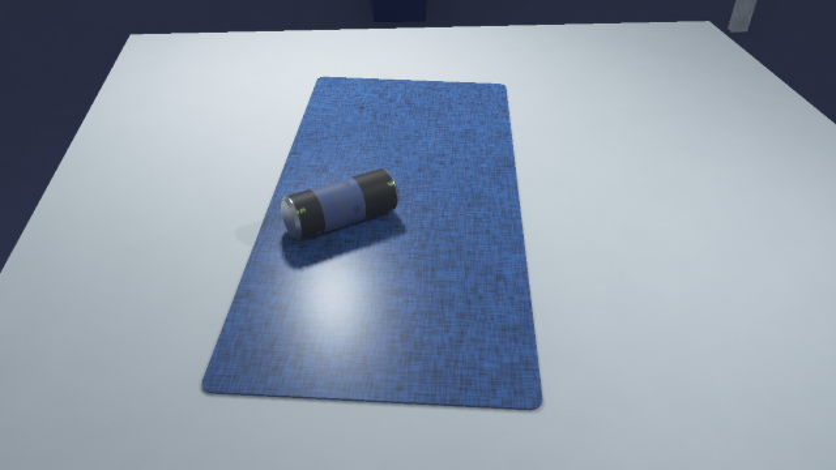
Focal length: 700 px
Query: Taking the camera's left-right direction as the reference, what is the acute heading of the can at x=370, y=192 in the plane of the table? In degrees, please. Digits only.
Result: 31
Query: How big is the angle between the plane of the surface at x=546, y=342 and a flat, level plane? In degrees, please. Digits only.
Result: 0
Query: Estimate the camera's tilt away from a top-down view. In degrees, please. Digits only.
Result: 53
